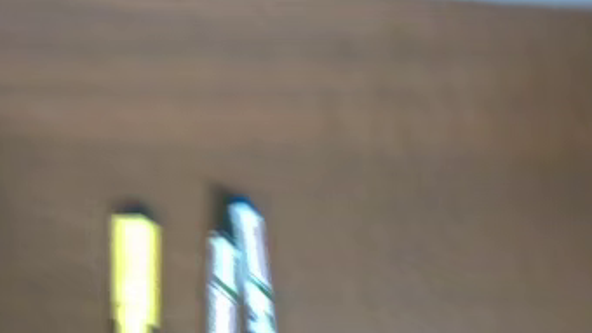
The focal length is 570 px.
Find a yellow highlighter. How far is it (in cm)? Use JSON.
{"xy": [136, 231], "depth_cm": 41.5}
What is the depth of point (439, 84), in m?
0.465
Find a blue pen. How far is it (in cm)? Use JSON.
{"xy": [248, 225], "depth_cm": 41.3}
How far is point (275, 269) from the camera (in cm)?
42.3
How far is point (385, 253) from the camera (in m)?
0.433
